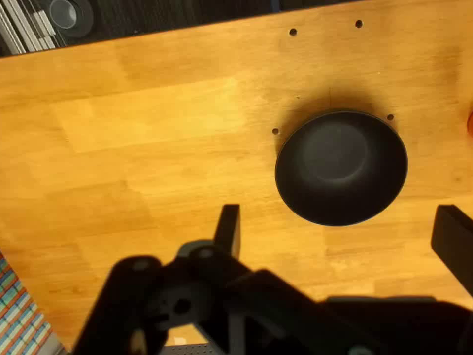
Is the bowl at pixel column 341, row 168 too wide for a 20cm grip? no
Without touching the camera, which way should the bowl at pixel column 341, row 168 be moved sideways so that it's centred horizontally in the frame? left
